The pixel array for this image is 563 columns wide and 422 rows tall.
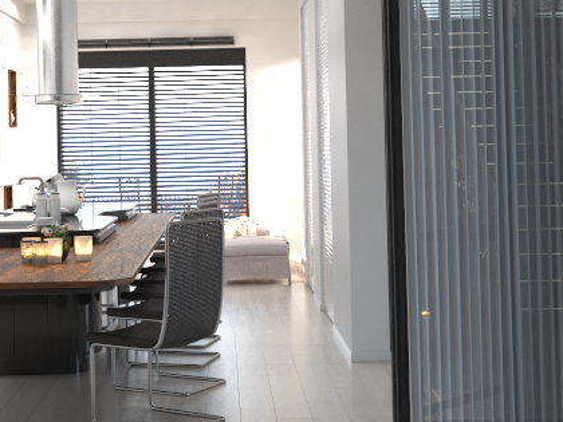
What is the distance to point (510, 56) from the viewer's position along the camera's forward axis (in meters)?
3.09

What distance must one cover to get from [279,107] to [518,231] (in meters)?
12.8

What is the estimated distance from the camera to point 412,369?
3149 mm

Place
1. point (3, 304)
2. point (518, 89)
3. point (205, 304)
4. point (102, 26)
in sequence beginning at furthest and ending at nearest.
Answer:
point (102, 26)
point (3, 304)
point (205, 304)
point (518, 89)

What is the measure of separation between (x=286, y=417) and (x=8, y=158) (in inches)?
362

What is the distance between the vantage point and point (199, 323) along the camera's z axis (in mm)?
5874

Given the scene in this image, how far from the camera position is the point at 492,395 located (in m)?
3.13

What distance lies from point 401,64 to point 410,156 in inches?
9.3

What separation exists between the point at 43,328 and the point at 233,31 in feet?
30.4

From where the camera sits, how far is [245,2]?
51.5 ft

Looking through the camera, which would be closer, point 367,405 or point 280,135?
point 367,405

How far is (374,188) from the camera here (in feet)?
24.8

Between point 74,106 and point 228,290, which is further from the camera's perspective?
point 74,106

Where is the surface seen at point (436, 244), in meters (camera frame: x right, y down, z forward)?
(0.39, 0.08, 3.10)

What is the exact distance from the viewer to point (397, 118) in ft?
11.0

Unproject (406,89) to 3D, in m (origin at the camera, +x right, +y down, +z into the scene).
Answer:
(0.32, -0.32, 3.09)

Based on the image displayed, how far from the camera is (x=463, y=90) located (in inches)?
121

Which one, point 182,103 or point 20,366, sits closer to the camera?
point 20,366

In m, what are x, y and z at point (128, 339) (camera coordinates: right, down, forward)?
(-0.74, 0.62, 5.74)

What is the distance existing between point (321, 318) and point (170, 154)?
691 cm

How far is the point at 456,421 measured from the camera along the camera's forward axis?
3152 millimetres

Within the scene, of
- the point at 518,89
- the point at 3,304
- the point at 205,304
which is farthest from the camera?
the point at 3,304

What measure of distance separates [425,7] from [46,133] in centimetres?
1313
